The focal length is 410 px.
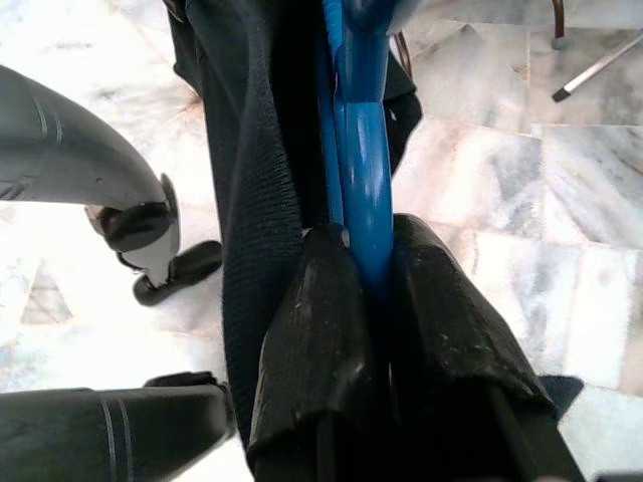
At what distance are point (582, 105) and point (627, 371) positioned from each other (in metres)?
0.62

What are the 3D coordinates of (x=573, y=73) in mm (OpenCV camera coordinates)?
(638, -415, 1032)

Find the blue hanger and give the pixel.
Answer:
(364,151)

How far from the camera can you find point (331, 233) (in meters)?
0.09

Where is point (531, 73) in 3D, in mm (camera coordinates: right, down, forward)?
(531, -413, 1027)

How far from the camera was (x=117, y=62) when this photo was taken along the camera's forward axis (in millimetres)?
974

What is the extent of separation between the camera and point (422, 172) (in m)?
0.93

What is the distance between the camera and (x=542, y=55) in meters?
1.05

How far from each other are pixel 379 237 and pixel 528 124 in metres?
1.06

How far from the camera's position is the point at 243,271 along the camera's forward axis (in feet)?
0.29

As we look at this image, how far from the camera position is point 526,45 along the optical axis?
1.05 metres

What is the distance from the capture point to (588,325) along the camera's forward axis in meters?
0.84

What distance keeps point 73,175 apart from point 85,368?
0.59 meters

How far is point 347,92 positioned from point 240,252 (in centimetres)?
4.0

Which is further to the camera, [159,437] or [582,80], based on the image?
[582,80]

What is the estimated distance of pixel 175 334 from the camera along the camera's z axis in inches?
31.15

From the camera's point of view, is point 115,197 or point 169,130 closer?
point 115,197

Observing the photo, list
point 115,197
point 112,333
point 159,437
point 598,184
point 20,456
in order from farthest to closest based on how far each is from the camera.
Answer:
point 598,184, point 112,333, point 115,197, point 159,437, point 20,456
